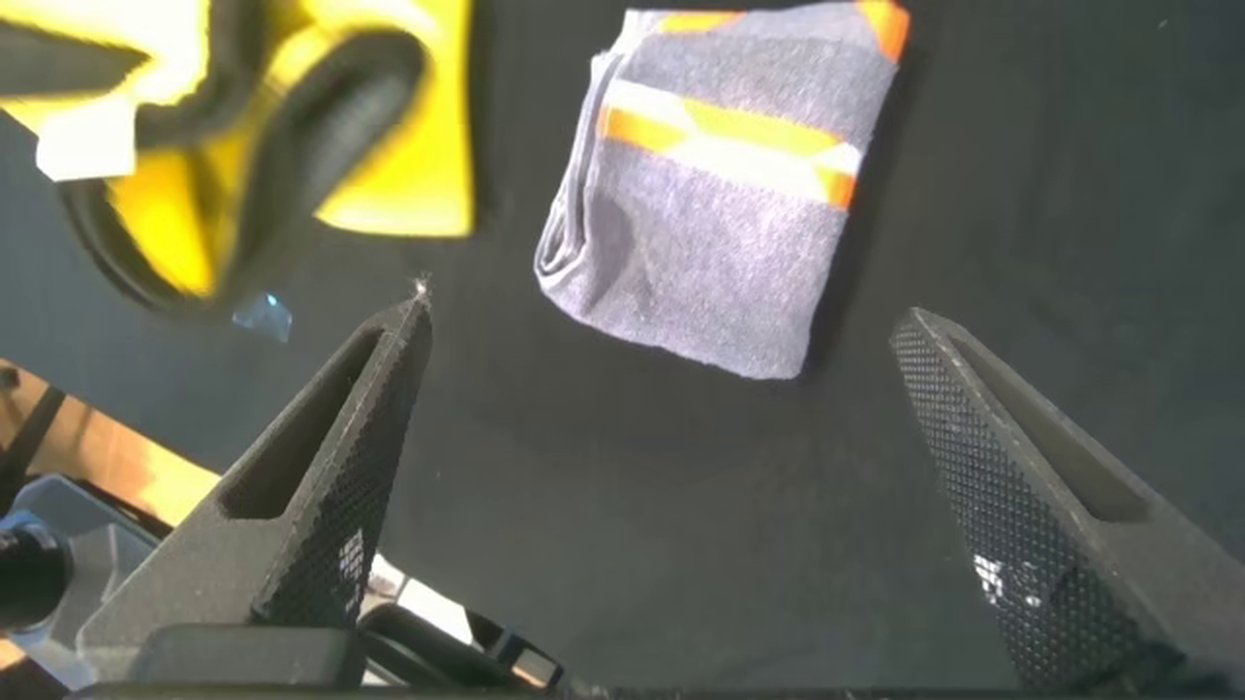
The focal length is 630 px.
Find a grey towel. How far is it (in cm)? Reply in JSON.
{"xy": [685, 251], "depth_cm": 35.4}
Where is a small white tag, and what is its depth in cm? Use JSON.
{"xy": [84, 148], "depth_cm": 17.2}
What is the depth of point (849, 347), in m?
0.368
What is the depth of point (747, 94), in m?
0.328
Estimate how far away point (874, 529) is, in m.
0.366
